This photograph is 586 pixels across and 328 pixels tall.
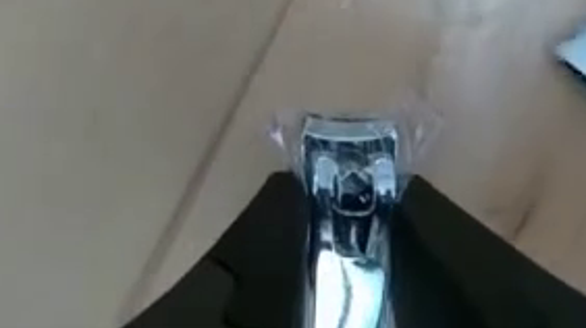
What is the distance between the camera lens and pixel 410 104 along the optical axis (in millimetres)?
120

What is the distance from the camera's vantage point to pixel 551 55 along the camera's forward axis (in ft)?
0.388

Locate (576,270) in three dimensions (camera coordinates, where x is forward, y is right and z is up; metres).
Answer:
(0.129, 0.053, -0.020)

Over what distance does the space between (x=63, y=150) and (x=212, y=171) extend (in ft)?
0.089

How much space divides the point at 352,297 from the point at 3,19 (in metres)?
0.075

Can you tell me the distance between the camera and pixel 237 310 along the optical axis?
0.213 ft

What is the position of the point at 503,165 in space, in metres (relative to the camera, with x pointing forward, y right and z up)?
(0.123, 0.038, 0.000)

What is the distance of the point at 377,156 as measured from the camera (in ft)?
0.347

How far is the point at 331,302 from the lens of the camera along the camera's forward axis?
10.4cm

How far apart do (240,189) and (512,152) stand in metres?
0.050

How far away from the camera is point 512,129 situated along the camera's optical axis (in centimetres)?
12.2

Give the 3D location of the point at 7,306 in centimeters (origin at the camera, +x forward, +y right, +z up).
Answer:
(12.8, -5.3, -2.6)

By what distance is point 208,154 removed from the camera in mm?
121

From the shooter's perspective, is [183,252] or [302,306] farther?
[183,252]

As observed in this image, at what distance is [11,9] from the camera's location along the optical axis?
0.114m

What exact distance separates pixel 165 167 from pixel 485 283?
0.067 metres

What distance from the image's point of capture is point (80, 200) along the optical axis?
0.123 m

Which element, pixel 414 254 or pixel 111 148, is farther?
pixel 111 148

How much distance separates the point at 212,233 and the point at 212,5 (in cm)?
4.1

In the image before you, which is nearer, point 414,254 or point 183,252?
point 414,254

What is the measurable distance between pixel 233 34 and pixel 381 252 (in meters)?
0.045
